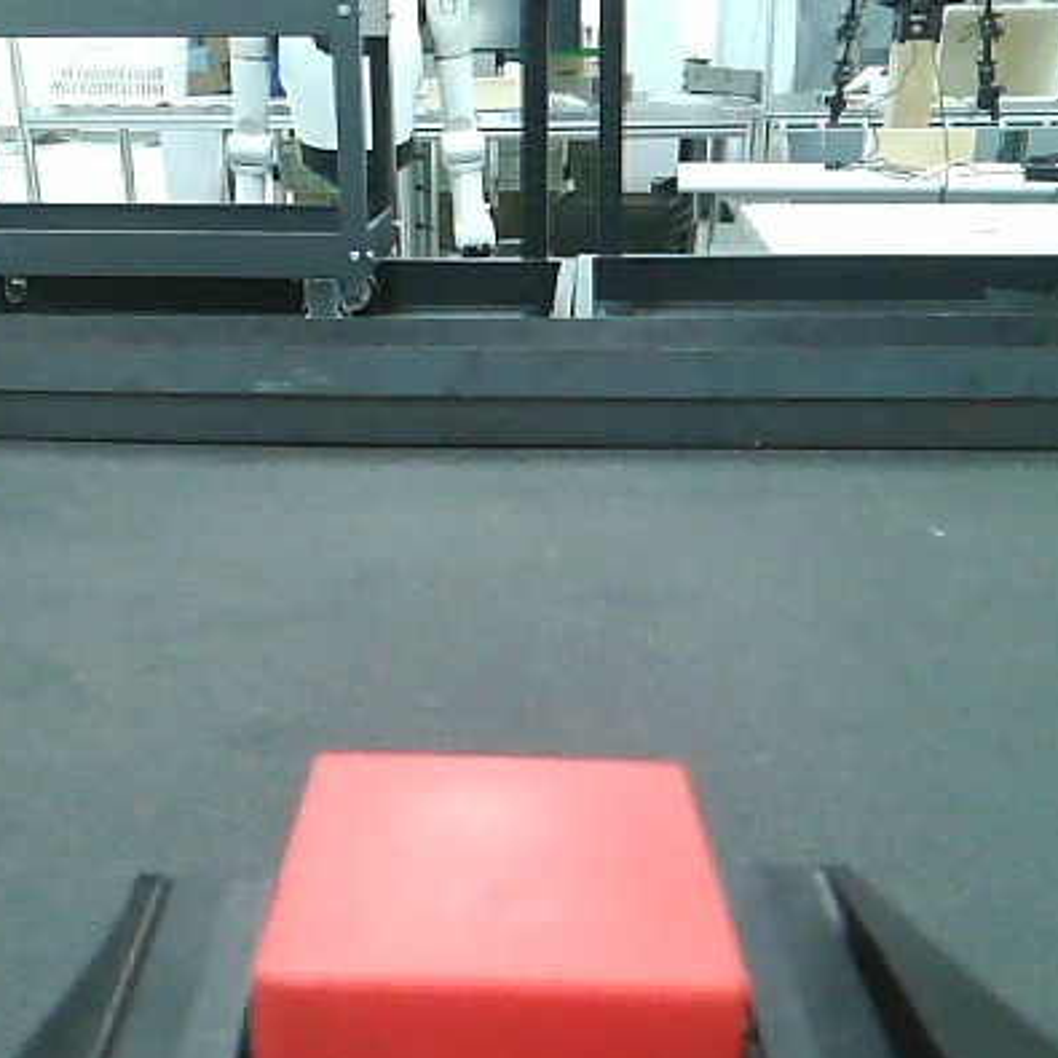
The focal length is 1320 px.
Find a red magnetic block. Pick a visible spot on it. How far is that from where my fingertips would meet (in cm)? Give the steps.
Where the fingertips would meet: at (475, 929), depth: about 12.0 cm
Red magnetic block: at (504, 1003), depth: about 8.7 cm
Forward = object depth - fingertip depth = 8.7 - 12.0 = -3.3 cm
Right of the fingertips: about 0.2 cm
Down from the fingertips: about -0.4 cm
Straight-line distance = sqrt(forward^2 + right^2 + down^2) = sqrt((-3.3)^2 + 0.2^2 + (-0.4)^2) = 3.3 cm
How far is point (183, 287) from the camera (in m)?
1.78
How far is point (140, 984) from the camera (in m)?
0.10
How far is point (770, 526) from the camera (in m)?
0.85
